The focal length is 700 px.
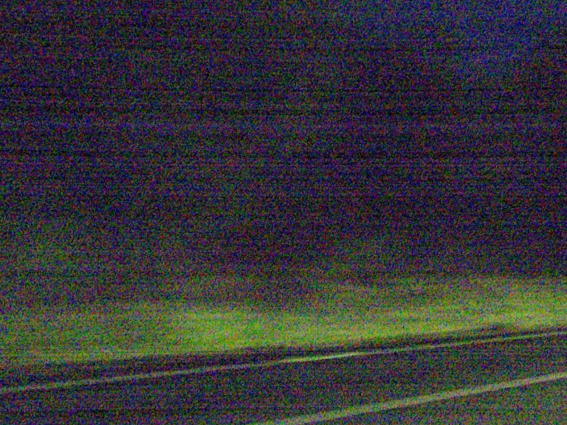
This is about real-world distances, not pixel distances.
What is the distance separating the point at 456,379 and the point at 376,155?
16.6m

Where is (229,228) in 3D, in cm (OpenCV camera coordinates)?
(-140, 44, 1897)

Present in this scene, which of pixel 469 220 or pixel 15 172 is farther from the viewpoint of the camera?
pixel 469 220

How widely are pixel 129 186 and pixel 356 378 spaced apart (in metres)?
7.22

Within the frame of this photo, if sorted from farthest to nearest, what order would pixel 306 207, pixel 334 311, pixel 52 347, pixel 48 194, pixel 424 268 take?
pixel 424 268, pixel 306 207, pixel 334 311, pixel 48 194, pixel 52 347

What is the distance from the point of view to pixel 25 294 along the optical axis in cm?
1397

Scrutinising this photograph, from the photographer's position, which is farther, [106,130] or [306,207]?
[306,207]

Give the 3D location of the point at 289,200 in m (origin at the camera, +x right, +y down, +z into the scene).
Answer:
(0.21, -0.32, 20.16)

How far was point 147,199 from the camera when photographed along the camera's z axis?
1461 centimetres

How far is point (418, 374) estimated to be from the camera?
9.68m

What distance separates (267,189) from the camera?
19.3 meters

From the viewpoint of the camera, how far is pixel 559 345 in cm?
1315

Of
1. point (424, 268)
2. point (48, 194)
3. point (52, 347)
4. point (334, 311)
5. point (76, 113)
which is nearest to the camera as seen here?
point (52, 347)

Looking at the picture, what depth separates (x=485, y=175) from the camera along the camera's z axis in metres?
24.4

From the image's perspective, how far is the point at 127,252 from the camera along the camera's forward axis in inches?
659

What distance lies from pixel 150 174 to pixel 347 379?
7343 mm

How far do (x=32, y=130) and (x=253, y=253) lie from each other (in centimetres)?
671

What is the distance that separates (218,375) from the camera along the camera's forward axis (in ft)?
31.4

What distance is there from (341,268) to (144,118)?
7962 millimetres

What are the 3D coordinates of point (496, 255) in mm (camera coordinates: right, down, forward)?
(7708, 1475, 24887)

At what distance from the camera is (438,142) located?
81.3ft

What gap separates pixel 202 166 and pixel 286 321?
4.00 meters

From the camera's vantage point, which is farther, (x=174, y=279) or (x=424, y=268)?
(x=424, y=268)
